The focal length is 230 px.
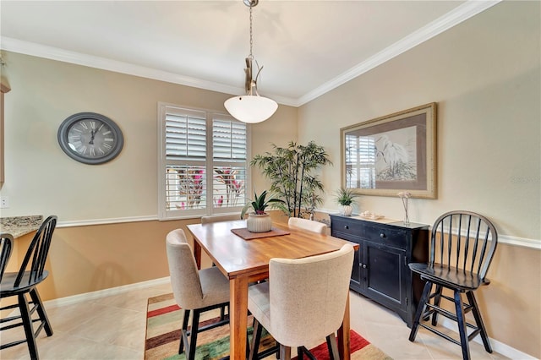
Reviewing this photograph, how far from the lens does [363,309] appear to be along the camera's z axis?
2.33 metres

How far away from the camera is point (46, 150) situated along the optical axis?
2.43m

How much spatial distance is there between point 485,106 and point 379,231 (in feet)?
4.41

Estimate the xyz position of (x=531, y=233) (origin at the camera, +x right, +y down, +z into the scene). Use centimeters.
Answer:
(183, 38, 160)

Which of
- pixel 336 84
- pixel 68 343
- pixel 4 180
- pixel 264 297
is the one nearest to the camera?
pixel 264 297

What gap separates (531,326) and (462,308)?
50cm

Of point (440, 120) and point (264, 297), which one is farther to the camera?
point (440, 120)

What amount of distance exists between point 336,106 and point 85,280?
3.82 metres

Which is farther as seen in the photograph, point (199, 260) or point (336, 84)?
point (336, 84)

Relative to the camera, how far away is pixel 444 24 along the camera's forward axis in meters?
2.03

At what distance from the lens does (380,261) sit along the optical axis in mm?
2277

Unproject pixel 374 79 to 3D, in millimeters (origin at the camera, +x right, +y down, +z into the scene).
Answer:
(1236, -1205, 2711)

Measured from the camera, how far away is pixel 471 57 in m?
1.90

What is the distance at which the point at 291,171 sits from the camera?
12.1 feet

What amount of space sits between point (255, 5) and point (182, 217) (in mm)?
2543

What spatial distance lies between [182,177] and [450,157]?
9.92ft

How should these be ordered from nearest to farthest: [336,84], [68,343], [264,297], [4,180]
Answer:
[264,297] → [68,343] → [4,180] → [336,84]

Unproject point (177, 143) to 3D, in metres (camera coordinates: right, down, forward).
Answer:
(-1.26, -0.50, 3.09)

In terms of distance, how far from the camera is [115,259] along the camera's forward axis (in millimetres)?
2717

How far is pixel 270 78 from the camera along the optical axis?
3189 millimetres

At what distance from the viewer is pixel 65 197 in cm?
251

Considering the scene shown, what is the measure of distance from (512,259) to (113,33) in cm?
391
